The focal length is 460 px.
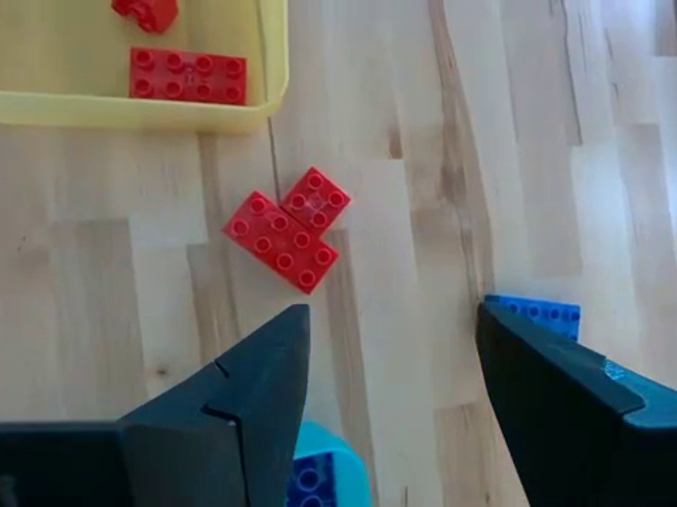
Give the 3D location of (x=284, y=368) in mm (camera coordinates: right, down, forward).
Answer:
(-9, 19, 78)

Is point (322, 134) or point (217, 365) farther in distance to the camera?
point (322, 134)

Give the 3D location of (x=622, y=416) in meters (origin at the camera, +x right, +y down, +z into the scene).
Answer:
(0.037, 0.021, 0.059)

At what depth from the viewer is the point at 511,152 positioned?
1.071 ft

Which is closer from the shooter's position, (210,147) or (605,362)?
(605,362)

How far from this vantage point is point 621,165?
344mm

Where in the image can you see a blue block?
[532, 317]

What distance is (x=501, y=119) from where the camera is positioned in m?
0.326

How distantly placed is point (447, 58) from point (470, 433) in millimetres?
261

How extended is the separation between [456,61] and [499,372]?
0.281 metres

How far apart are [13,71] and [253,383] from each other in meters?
0.288

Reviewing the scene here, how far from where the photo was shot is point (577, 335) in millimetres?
307

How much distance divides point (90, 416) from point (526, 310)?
272mm

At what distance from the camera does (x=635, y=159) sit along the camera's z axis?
34.6 centimetres

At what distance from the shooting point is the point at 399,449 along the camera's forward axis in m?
0.301

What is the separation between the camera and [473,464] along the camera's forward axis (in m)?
0.311

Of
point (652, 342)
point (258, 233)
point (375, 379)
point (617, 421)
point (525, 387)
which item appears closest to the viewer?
point (617, 421)

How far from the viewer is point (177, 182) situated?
28.2 centimetres
